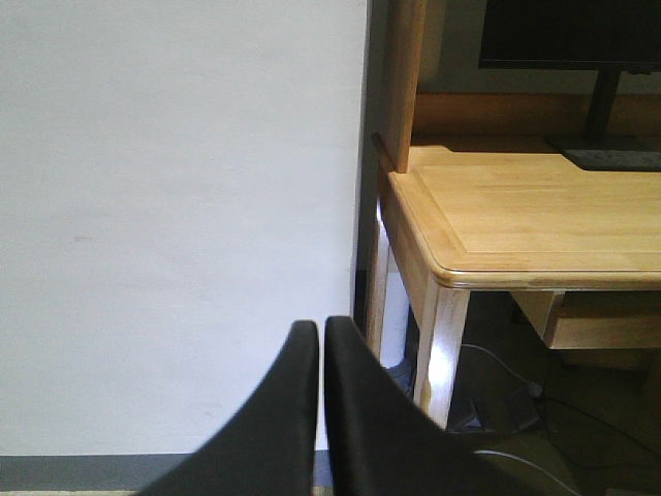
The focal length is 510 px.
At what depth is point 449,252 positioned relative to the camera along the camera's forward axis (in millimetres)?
587

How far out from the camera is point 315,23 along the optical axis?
0.705 meters

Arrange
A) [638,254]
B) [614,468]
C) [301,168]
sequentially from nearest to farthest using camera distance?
[638,254]
[301,168]
[614,468]

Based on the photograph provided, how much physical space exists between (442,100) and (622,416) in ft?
3.200

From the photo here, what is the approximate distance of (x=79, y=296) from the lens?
88.2 cm

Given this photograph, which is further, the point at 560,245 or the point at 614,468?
the point at 614,468

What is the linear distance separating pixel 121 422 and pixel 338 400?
1.060 m

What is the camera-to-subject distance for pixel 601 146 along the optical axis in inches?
36.58

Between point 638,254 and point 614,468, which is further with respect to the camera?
point 614,468

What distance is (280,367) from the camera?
0.094 meters

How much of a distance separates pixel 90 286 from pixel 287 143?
0.422m

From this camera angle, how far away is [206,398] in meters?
0.993

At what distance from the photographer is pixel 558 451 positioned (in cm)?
123.5

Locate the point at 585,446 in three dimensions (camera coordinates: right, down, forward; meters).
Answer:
(0.640, 0.533, 1.247)

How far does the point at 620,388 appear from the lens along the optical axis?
55.87 inches

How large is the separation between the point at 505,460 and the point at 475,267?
867 mm

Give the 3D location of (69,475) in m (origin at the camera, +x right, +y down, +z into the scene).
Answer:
(-0.514, 0.514, 1.061)

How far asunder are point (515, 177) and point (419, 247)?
0.921 feet

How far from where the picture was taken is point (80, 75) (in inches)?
28.46

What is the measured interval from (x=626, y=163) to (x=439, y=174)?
315 millimetres

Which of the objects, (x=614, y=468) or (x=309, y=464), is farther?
(x=614, y=468)

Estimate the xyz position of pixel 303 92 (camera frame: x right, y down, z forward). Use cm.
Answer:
(-2.4, -19.5, 74.7)

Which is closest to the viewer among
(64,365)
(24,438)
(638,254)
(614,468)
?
(638,254)
